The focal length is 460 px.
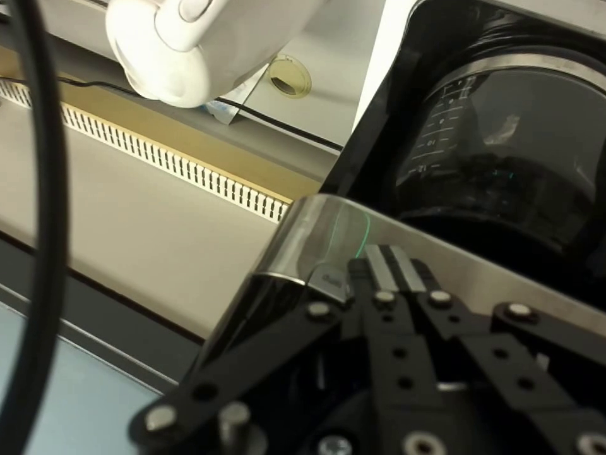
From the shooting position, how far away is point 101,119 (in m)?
0.678

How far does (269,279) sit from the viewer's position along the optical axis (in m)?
0.181

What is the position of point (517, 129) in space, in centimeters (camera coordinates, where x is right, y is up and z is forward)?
(11.6, 5.3, 25.2)

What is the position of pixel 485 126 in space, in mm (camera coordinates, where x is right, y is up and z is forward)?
(102, 56, 260)

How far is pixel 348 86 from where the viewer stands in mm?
611

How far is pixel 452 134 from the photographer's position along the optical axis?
267 millimetres

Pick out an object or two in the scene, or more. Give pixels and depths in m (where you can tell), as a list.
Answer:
- silver band [464,259]
- black panel [255,309]: 0.182 m

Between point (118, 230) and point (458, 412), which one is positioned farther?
point (118, 230)

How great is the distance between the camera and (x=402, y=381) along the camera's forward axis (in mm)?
89

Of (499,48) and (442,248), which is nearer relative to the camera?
(442,248)

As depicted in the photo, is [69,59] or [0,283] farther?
[69,59]

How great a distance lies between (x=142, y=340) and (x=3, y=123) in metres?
0.428

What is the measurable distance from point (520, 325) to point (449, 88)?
0.217 meters

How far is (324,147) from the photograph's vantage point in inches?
27.90

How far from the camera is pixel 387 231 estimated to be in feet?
0.619

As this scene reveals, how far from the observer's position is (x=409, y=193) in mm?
266

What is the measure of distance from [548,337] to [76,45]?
88.7 centimetres

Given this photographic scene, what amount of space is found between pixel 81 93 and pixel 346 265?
2.184ft
